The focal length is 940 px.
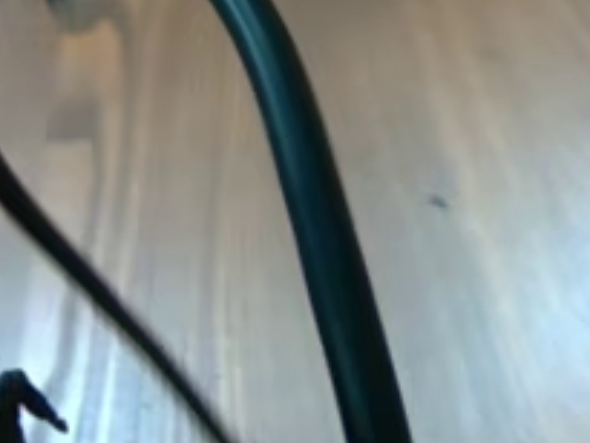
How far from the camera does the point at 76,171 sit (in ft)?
2.14

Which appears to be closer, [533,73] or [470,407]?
[470,407]

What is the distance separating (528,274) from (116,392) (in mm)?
231

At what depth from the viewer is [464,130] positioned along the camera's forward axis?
561mm

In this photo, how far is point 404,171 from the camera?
21.96 inches

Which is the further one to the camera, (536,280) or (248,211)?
(248,211)

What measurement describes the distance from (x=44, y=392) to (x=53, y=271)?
0.08 m

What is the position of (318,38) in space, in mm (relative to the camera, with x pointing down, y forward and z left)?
(-130, 654, -17)

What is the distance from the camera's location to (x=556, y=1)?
60.0 centimetres

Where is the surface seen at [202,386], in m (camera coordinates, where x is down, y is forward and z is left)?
(0.086, 0.515, 0.047)

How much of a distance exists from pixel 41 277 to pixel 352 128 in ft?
0.71

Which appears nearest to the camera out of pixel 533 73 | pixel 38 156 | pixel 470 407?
pixel 470 407

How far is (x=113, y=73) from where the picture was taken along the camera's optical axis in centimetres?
70.6

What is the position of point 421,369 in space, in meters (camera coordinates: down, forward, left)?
(0.073, 0.478, -0.064)

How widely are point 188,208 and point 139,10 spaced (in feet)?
0.75

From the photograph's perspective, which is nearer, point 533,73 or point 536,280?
point 536,280

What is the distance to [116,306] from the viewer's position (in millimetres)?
545

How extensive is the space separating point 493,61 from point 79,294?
29.5 cm

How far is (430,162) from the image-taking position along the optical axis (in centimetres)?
55.4

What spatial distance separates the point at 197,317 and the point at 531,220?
0.20 metres

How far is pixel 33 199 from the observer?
24.98 inches

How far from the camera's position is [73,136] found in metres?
0.68

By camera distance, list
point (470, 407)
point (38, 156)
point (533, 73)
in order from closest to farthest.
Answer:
1. point (470, 407)
2. point (533, 73)
3. point (38, 156)
